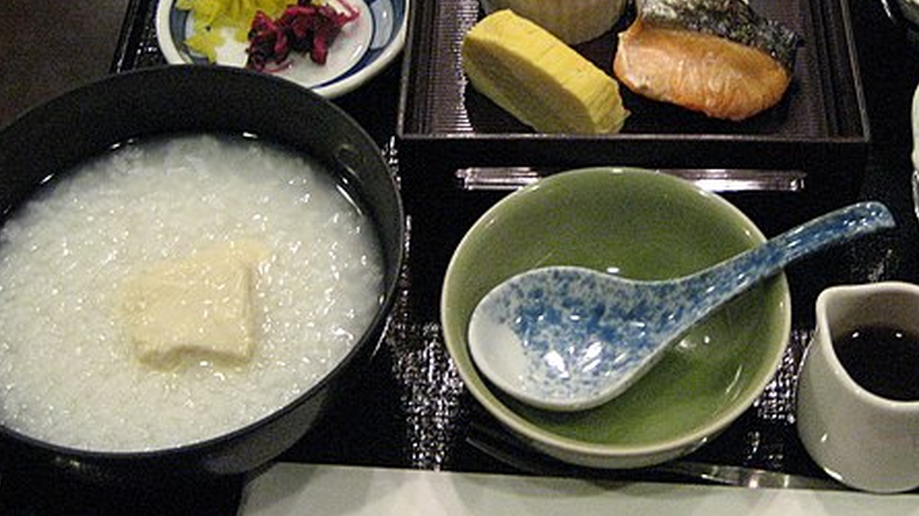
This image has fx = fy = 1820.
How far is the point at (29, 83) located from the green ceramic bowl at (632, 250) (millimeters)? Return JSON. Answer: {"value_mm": 242}
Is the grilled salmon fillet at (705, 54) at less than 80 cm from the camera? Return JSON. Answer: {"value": true}
